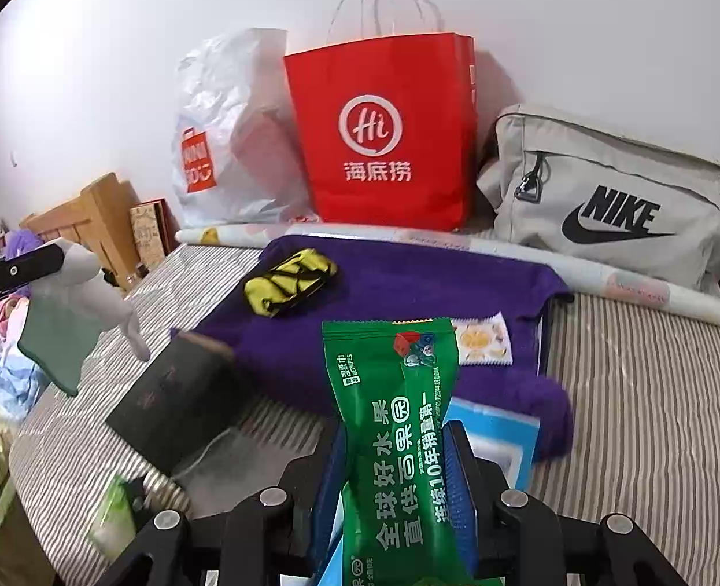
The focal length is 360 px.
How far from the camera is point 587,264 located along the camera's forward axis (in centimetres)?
33.7

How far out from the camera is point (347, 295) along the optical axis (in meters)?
0.402

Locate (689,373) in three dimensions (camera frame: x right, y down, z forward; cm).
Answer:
(33.5, 7.0, 23.9)

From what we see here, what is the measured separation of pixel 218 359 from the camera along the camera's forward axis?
0.276 m

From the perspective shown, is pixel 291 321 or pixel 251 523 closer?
pixel 251 523

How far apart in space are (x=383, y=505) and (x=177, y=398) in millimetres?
212

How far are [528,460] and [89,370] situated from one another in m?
0.528

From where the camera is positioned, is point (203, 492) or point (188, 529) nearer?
point (188, 529)

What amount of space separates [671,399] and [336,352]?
0.319m

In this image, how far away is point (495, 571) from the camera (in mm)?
55

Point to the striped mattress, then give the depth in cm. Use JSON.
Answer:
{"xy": [647, 385], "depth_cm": 24.5}

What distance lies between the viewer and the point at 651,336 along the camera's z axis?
0.942 feet

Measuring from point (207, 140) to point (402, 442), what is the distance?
0.509 m

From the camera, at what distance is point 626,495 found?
177mm

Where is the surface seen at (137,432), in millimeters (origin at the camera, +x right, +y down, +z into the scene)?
(-177, 101, 222)

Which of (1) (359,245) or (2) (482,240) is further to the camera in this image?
(1) (359,245)

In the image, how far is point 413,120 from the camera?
397 mm

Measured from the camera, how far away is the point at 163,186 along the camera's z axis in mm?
814
